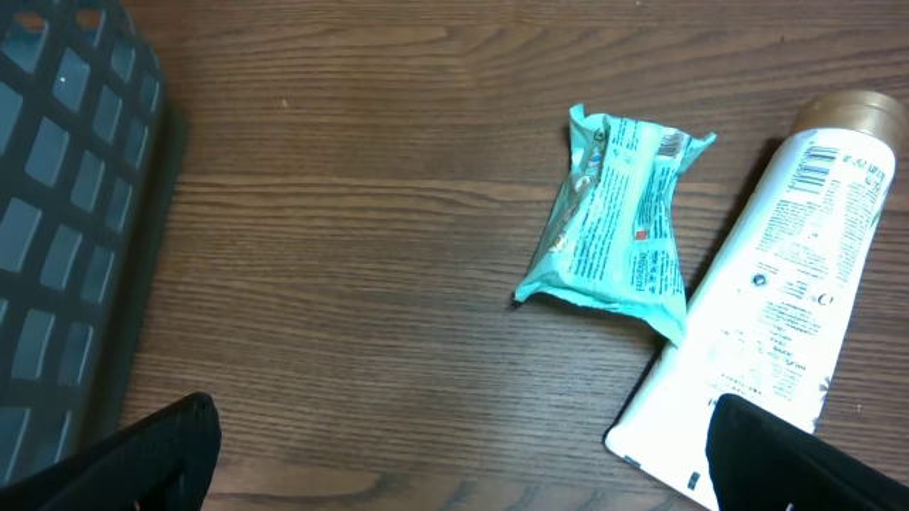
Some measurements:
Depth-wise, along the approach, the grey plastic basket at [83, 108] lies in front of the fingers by 5.3in.
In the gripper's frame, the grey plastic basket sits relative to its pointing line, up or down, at 1.7in up.
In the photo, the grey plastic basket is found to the left of the gripper.
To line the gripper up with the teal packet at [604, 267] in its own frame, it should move 2.8in right and 1.1in down.
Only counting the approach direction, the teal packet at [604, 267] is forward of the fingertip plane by 4.9in.
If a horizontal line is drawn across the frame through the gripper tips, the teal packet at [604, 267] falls above it.
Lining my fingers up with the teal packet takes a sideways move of 2.8in right.
